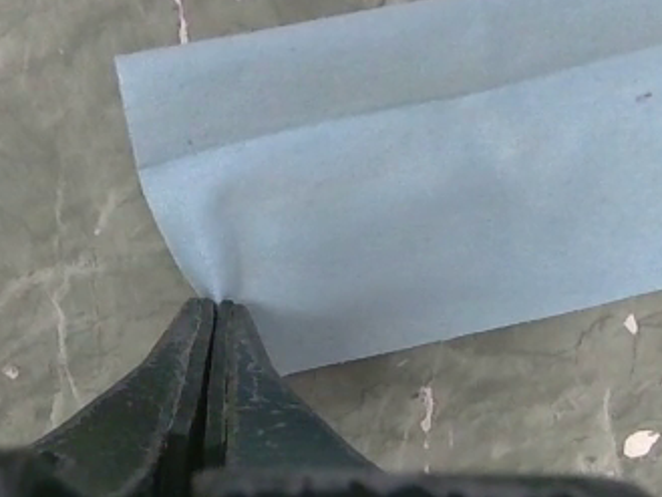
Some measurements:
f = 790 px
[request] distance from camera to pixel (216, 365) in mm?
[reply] 107 mm.
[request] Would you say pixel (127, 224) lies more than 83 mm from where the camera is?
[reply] yes
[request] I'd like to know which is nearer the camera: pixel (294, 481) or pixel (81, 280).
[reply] That's pixel (294, 481).
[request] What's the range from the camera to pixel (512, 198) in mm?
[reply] The camera is 162 mm from pixel (512, 198).
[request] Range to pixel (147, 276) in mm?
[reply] Its depth is about 148 mm.
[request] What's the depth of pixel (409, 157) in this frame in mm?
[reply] About 155 mm from the camera.
